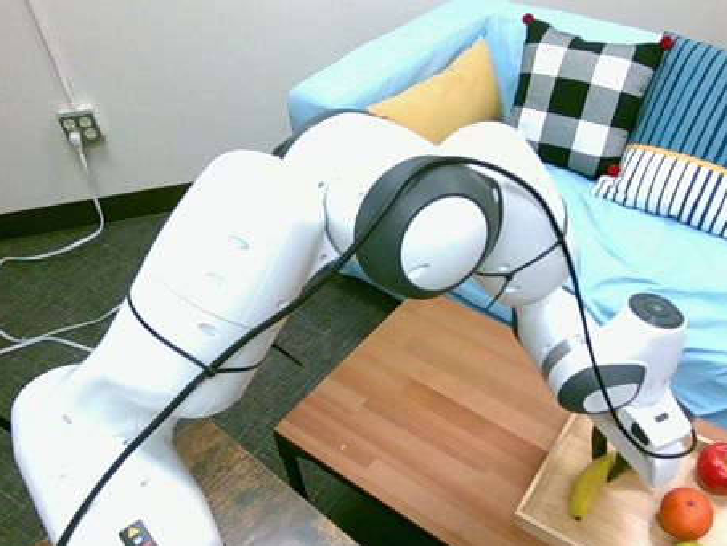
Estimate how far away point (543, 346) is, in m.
0.817
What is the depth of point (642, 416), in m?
0.846
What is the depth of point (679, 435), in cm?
84.2
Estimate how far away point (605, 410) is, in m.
0.791
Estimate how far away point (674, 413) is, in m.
0.852
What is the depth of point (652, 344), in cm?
77.1
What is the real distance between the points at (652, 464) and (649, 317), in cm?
22.8
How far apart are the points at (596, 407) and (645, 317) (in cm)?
12.2
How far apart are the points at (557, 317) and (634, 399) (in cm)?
13.7
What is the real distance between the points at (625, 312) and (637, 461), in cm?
24.5
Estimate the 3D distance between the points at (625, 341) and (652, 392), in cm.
11.1
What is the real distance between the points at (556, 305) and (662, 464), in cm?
36.0
